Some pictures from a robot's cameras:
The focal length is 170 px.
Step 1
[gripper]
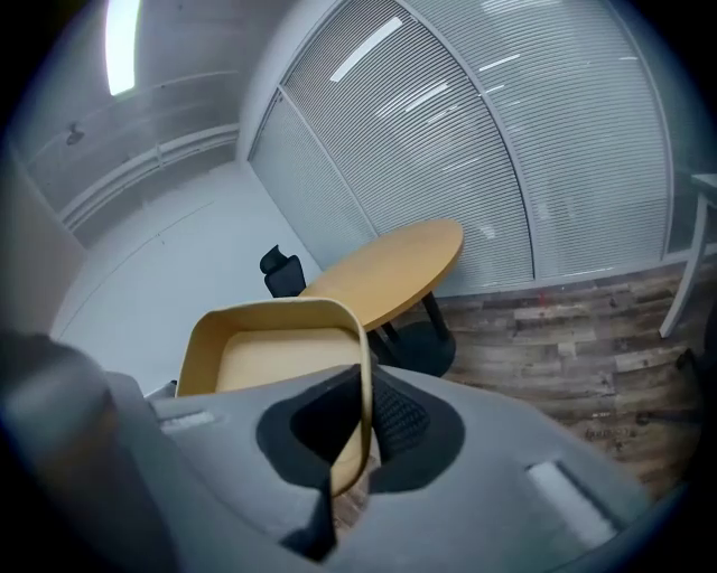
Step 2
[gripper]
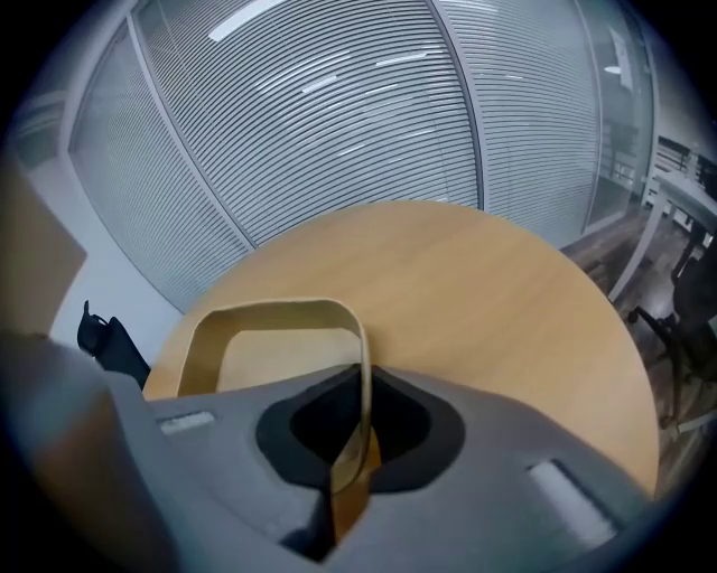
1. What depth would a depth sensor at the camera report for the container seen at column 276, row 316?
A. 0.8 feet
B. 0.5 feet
B
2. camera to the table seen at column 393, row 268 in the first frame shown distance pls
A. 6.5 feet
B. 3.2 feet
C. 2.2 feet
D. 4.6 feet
C
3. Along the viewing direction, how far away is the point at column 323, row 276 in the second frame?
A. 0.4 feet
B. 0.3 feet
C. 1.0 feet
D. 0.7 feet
C
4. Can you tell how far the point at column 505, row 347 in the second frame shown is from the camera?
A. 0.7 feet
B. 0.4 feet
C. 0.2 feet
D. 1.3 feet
B
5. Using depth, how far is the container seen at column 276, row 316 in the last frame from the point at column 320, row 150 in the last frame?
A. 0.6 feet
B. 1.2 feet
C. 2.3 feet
C
